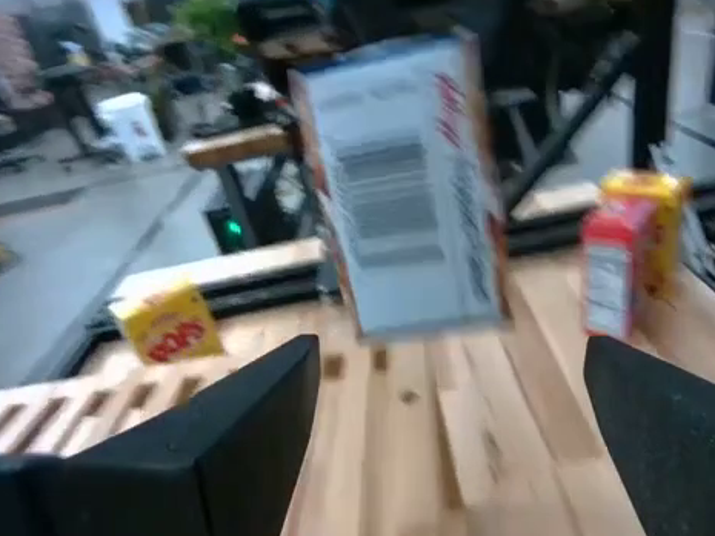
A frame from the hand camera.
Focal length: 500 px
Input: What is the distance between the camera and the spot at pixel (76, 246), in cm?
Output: 360 centimetres
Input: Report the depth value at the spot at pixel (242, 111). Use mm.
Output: 1920 millimetres
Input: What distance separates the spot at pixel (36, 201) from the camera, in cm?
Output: 476 centimetres
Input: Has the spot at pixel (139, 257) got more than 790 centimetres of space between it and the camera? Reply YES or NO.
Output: NO
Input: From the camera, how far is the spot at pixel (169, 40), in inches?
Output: 192 inches
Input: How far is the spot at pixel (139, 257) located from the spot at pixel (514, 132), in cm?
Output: 235 centimetres
